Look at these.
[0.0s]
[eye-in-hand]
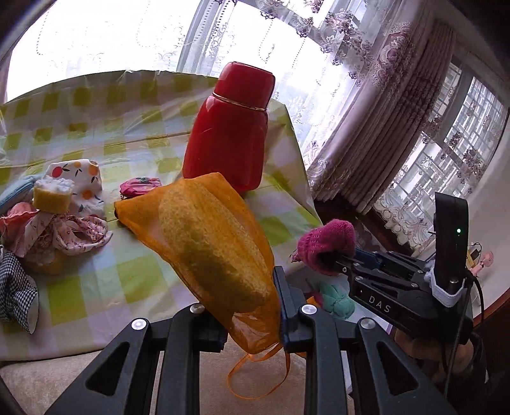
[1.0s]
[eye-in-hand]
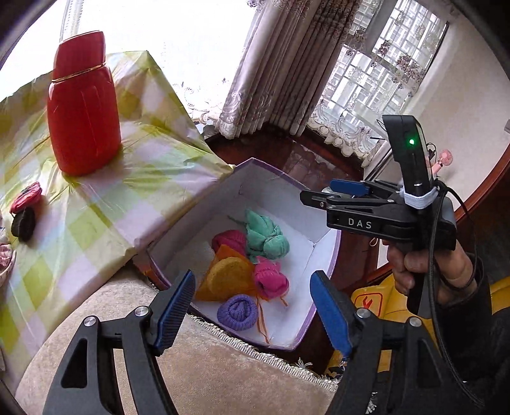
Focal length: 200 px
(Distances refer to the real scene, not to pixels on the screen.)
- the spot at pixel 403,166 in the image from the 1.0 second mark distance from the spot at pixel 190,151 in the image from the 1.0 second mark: 31.4 cm.
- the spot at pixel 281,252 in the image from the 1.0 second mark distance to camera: 37.1 cm.
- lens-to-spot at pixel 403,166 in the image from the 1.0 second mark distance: 11.2 cm.
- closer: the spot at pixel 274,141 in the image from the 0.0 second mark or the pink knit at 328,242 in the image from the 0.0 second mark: The pink knit at 328,242 in the image from the 0.0 second mark.
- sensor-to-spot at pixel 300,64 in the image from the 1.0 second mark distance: 120.4 cm.
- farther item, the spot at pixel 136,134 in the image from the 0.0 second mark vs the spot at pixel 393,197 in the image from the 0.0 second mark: The spot at pixel 393,197 in the image from the 0.0 second mark.
